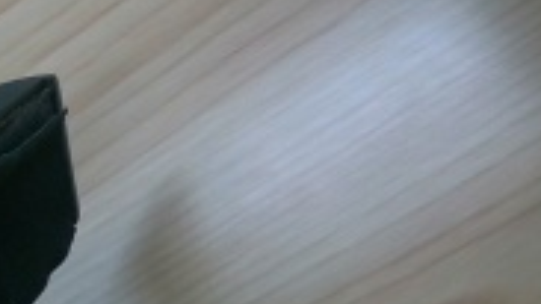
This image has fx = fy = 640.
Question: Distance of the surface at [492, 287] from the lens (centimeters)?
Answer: About 10.2 cm from the camera.

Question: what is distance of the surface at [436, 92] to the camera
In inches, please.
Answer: It's 4.4 in away.

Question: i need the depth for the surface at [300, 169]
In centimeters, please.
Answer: It's 11.3 cm away.

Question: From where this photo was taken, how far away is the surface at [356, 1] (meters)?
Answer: Looks like 0.120 m.

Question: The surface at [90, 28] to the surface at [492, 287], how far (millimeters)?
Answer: That's roughly 89 mm.

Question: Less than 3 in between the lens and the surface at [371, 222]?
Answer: No.

